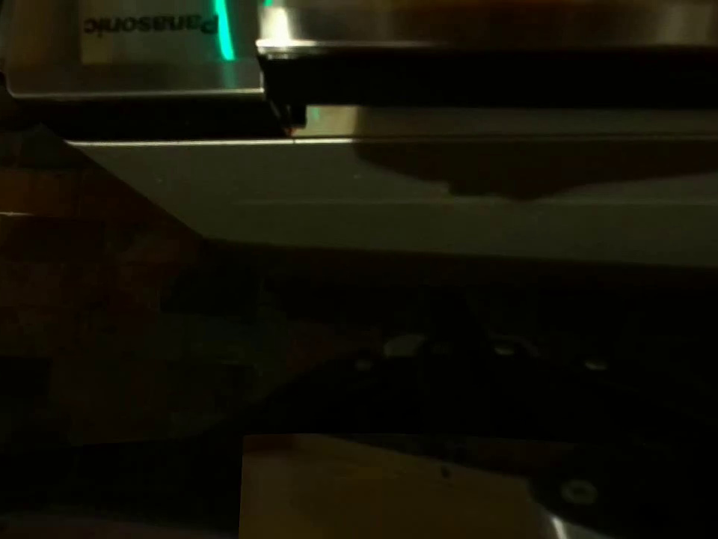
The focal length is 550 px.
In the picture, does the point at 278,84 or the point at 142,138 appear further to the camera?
the point at 142,138

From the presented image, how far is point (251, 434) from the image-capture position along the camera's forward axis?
0.316 feet

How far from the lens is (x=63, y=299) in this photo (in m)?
0.560

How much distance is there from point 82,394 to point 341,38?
518 millimetres

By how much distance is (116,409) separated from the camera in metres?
0.542

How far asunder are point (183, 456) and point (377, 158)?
145 mm

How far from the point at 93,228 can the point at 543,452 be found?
579 mm

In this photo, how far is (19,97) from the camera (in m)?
0.176

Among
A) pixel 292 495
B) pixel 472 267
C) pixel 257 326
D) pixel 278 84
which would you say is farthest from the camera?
pixel 257 326

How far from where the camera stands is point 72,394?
0.543 metres

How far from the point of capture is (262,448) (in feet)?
0.305

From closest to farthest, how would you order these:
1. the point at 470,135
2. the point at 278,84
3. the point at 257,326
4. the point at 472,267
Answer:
the point at 278,84, the point at 470,135, the point at 472,267, the point at 257,326

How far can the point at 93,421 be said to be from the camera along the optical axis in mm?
539

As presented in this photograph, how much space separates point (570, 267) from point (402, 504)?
0.350 m

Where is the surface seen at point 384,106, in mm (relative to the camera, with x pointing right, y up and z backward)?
(8, 51, -172)

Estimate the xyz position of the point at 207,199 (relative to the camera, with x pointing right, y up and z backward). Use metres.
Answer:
(-0.075, 0.034, -0.268)

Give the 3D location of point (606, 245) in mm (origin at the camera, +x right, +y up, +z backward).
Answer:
(146, 14, -332)

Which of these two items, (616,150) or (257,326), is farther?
(257,326)

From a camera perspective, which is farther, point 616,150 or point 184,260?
point 184,260

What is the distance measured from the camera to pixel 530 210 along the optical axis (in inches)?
10.64

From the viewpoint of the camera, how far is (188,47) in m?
0.172

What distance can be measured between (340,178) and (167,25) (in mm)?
89

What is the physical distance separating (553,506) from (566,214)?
0.696 feet
